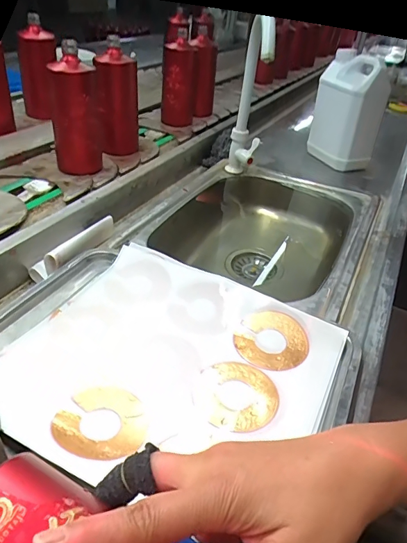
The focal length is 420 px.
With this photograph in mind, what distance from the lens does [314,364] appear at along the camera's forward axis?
45.6cm

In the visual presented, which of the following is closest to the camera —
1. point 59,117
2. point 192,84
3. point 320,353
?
point 320,353

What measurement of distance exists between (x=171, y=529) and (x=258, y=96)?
1.517 metres

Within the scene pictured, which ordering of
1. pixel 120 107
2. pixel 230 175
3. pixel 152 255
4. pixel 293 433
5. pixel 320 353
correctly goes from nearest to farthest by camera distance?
pixel 293 433, pixel 320 353, pixel 152 255, pixel 120 107, pixel 230 175

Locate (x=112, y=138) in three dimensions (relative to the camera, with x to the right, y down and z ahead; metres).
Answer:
(-0.189, -0.275, 0.866)

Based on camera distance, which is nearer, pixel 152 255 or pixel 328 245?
pixel 152 255

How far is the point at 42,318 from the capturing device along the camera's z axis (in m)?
0.488

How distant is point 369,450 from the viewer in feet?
0.754

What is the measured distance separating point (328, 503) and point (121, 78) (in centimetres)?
80.4

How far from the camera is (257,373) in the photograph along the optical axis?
17.47 inches

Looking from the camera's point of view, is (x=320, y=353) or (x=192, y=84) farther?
(x=192, y=84)

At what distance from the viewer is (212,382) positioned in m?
0.427

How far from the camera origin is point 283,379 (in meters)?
0.439

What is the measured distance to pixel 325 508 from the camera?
0.202m

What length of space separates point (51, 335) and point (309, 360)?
11.27 inches

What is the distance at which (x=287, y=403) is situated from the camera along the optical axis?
0.413 metres

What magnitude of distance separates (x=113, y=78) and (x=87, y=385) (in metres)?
0.618

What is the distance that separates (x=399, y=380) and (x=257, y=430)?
101.8 centimetres

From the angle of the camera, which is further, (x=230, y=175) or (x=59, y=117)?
(x=230, y=175)

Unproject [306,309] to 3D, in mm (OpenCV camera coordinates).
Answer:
(134, 49, 543)

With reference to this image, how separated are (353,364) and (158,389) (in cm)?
20.6

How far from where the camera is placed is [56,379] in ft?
1.358

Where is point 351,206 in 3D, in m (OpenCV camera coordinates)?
(0.296, -0.130, 0.840)
